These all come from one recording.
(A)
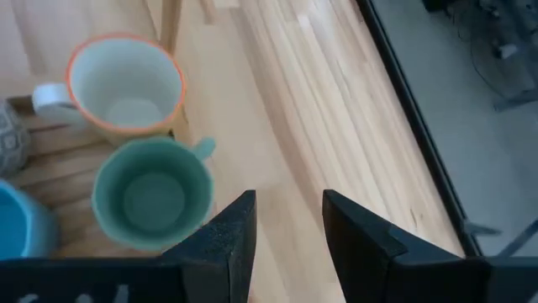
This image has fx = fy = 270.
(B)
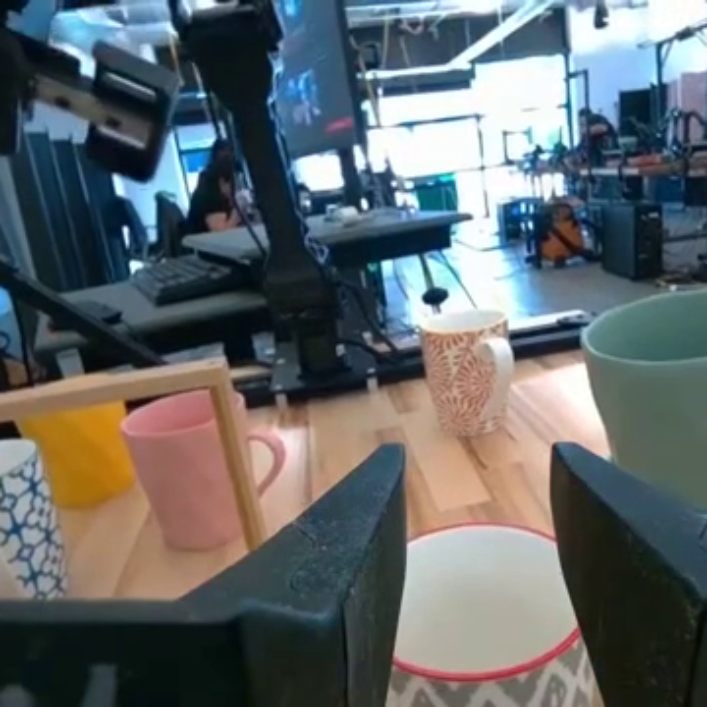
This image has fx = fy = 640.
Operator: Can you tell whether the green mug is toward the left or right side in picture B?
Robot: right
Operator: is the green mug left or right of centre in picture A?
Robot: left
